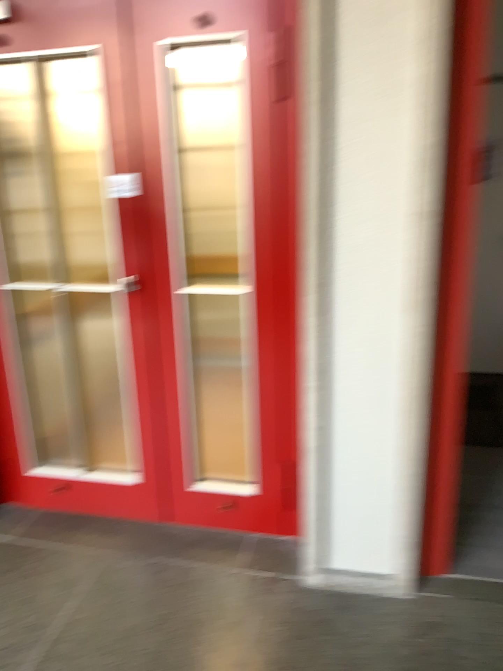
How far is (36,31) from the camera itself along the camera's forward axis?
6.68ft

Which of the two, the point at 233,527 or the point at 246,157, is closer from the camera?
the point at 246,157

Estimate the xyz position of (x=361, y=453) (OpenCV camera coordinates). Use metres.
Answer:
(0.38, 0.42, 1.98)

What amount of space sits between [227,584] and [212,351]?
2.31 m

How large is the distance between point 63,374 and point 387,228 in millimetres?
1808

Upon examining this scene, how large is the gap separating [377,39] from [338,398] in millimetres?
1105

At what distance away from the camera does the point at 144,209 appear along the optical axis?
84.1 inches

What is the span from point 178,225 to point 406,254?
875mm

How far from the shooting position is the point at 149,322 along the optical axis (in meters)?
2.26

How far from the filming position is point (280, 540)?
7.77ft

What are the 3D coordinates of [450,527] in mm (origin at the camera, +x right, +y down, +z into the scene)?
(754, 735, 2143)

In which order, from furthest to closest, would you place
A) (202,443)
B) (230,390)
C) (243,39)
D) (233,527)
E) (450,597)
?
(230,390), (202,443), (233,527), (450,597), (243,39)

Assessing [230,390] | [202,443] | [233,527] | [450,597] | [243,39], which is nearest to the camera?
[243,39]

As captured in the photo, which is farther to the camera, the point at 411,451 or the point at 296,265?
the point at 296,265

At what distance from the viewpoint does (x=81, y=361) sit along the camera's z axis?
8.68 feet

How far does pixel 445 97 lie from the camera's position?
159 cm

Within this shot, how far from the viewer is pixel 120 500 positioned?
2555 mm

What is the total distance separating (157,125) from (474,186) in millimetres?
1106

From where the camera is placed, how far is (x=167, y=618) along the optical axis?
198 cm

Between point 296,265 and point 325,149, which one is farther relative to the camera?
point 296,265

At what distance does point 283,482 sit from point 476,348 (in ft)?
7.87

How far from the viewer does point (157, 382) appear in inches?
91.8

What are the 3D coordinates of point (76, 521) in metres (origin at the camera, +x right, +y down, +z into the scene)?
(-0.80, 0.86, 2.56)
